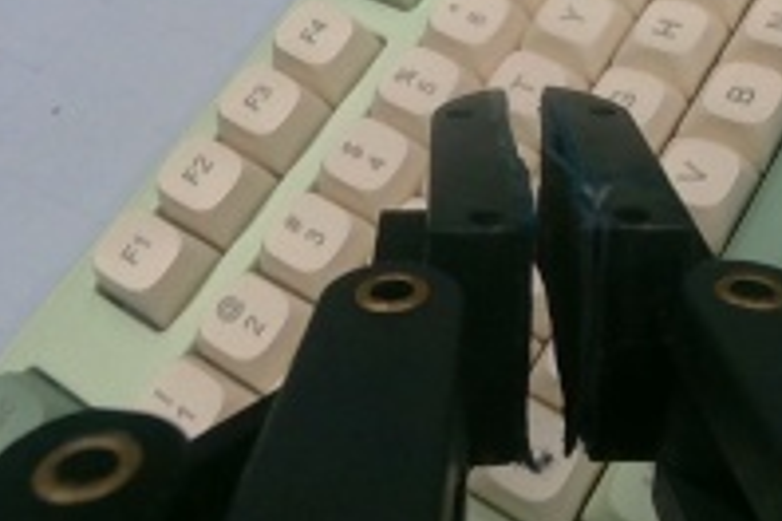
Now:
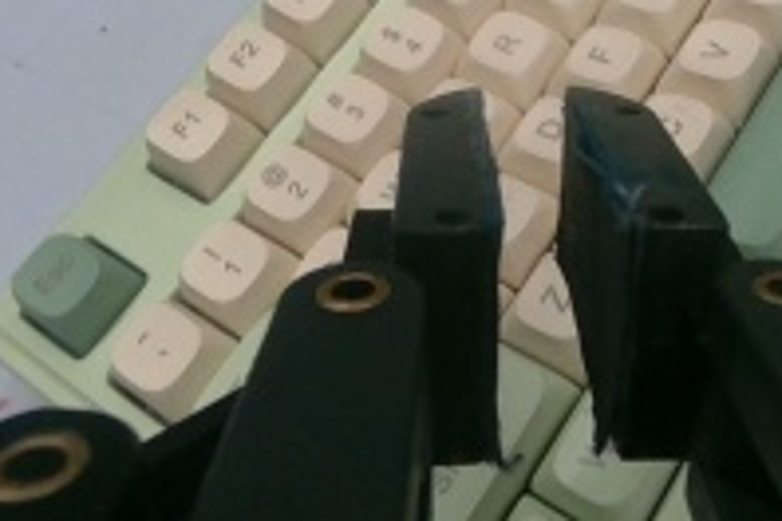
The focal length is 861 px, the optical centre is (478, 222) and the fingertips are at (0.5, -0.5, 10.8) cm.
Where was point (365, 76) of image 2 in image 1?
[324, 196]
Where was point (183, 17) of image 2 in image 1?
[140, 98]
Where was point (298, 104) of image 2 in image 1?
[252, 227]
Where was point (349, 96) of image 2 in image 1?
[308, 219]
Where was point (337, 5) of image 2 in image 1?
[295, 115]
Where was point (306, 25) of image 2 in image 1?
[262, 138]
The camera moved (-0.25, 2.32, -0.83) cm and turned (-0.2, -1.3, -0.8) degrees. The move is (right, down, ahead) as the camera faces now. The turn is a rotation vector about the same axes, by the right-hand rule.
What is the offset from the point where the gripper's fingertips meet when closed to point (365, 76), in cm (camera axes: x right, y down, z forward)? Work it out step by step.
Match in image 1: (324, 196)
Lens distortion: small
With the camera's turn undone = (324, 196) rotated by (0.2, 1.3, 0.8) degrees = (344, 191)
Disparity in y = 191 - 76 = 115 px
Pixels from centre = 191 - 222 = -31 px
Depth = (focal length * move down - pixels from centre * move ahead) / disparity = (861 * 2.32 - (-31) * (-0.83)) / 115 = (1997.52 - 25.73) / 115 = 1971.79 / 115 = 17.1 cm
Right of the camera = (x - centre x) * depth / focal length = (365 - 478) * 17.1 / 861 = -2.2 cm
Down from the camera = (y - centre y) * depth / focal length = (76 - 222) * 17.1 / 861 = -2.9 cm
From the fingertips = (right, down, depth) - fingertips = (-2.2, -2.9, 17.1) - (0.5, -0.5, 10.8) = (-2.7, -2.4, 6.3) cm
Between the fingers? no
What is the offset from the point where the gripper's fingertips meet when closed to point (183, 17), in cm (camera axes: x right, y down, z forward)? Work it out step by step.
Match in image 1: (140, 98)
Lens distortion: small
With the camera's turn undone = (140, 98) rotated by (0.2, 1.3, 0.8) degrees = (164, 91)
Disparity in y = 91 - 17 = 74 px
Pixels from centre = 91 - 222 = -131 px
Depth = (focal length * move down - pixels from centre * move ahead) / disparity = (861 * 2.32 - (-131) * (-0.83)) / 74 = (1997.52 - 108.73) / 74 = 1888.79 / 74 = 25.5 cm
Right of the camera = (x - centre x) * depth / focal length = (183 - 478) * 25.5 / 861 = -8.7 cm
Down from the camera = (y - centre y) * depth / focal length = (17 - 222) * 25.5 / 861 = -6.1 cm
From the fingertips = (right, down, depth) - fingertips = (-8.7, -6.1, 25.5) - (0.5, -0.5, 10.8) = (-9.2, -5.6, 14.7) cm
Between the fingers? no
